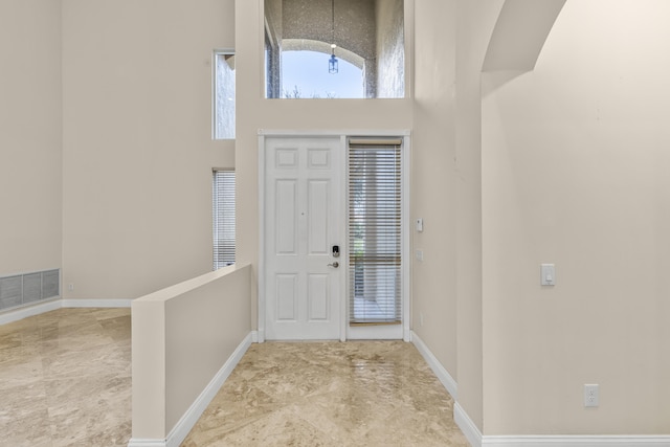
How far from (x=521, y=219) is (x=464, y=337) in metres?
0.79

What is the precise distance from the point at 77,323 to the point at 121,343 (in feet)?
3.94

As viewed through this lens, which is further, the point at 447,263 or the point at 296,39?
the point at 296,39

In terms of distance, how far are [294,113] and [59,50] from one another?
3983 millimetres

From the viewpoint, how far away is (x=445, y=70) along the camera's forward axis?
2.81 metres

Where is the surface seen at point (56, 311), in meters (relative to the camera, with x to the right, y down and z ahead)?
(-3.99, 1.26, 4.94)

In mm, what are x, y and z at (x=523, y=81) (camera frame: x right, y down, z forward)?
(1037, -781, 1896)

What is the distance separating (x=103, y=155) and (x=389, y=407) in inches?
203

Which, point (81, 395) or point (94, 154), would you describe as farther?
point (94, 154)

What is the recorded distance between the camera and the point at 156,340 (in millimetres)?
1866

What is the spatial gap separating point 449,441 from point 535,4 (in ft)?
7.86

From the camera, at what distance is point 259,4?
380cm

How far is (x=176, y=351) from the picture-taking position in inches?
79.4

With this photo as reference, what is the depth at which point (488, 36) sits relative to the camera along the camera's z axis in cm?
184

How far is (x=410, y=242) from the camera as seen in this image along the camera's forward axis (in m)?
3.79

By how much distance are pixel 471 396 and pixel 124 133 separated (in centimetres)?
542

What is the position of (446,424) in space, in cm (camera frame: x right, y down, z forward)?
(72, 129, 222)

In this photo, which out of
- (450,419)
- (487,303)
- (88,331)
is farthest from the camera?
(88,331)

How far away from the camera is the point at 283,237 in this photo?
385 cm

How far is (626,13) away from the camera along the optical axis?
1.90 meters

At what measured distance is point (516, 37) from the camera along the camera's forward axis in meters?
1.78

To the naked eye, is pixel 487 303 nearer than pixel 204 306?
Yes

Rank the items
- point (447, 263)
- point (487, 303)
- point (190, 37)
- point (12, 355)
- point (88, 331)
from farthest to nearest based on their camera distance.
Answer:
point (190, 37)
point (88, 331)
point (12, 355)
point (447, 263)
point (487, 303)
